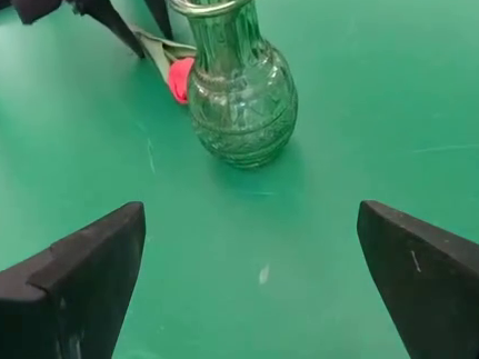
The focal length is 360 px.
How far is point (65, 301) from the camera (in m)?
0.06
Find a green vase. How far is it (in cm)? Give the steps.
Pixel: (241, 85)
Edge pixels: (190, 74), (279, 52)
Size in pixels = √((279 − 190)² + (74 − 52)²) = 92 px
Actual size ≈ 5.5 cm
Distance from the camera = focal length × actual size ÷ size in pixels = 360 × 5.5 ÷ 92 = 21.5 cm
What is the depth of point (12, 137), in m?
0.35
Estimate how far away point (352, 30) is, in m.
0.33
